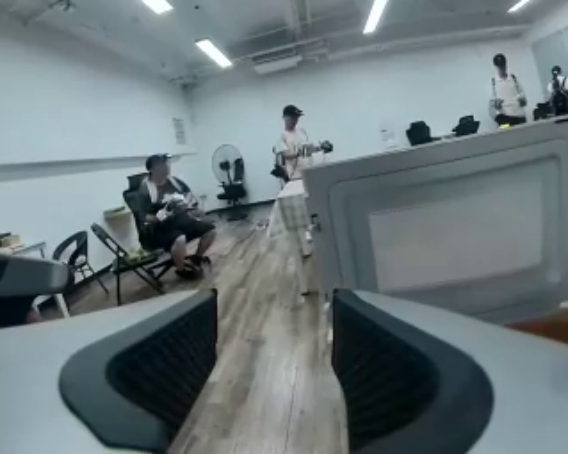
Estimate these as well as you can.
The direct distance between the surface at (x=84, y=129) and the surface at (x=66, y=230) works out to 1.20 m.
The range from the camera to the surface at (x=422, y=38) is 3.78 m.
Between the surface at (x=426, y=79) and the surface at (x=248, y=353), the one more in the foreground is the surface at (x=248, y=353).
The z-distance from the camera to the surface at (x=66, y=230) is 2.39 m.
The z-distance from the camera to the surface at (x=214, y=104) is 4.83 m.
